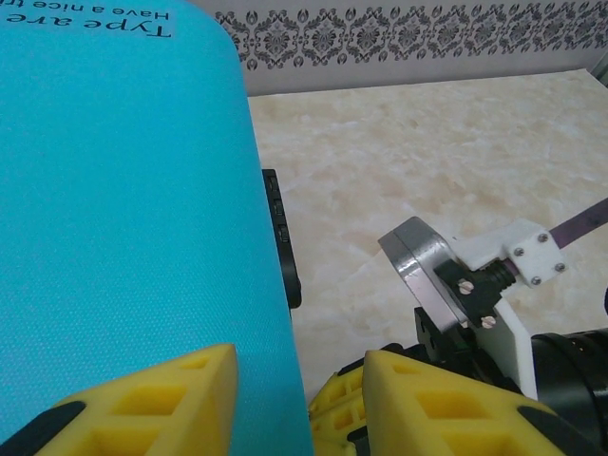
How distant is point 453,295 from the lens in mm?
143

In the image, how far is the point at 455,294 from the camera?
139 millimetres

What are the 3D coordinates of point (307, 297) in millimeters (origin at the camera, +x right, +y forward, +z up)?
(8, 320, -57)

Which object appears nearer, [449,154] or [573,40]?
[449,154]

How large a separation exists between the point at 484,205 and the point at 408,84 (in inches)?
9.77

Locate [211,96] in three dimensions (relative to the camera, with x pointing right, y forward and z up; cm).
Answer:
(-3.4, 14.9, 5.4)

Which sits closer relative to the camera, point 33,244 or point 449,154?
point 33,244

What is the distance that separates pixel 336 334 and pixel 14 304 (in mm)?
238

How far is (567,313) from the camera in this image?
336 millimetres

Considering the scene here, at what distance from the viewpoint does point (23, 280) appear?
108mm

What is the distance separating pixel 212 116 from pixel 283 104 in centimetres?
32.9

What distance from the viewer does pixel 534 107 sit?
49.9 centimetres

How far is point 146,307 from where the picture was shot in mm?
109

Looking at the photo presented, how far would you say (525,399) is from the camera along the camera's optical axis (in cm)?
6.6

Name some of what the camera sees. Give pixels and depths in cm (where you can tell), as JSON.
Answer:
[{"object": "black side handle", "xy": [282, 237]}, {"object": "shell", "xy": [114, 190], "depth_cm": 12.6}]

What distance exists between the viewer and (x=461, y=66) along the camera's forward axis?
556 millimetres

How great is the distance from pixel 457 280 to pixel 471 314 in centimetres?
1.5
